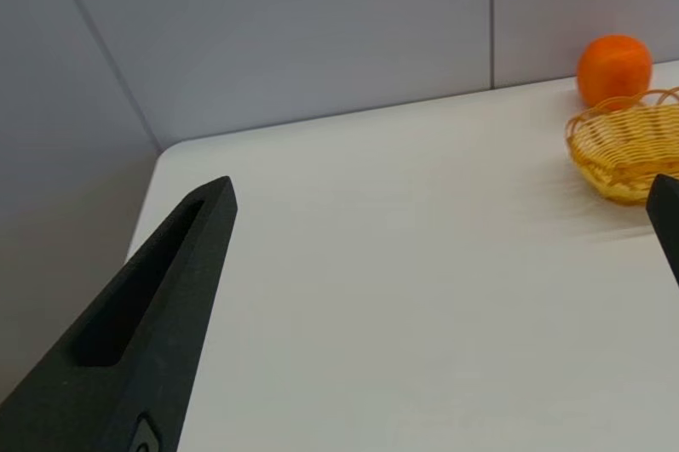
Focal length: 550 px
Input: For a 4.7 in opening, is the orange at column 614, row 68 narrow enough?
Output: yep
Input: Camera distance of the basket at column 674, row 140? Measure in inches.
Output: ~20.3 in
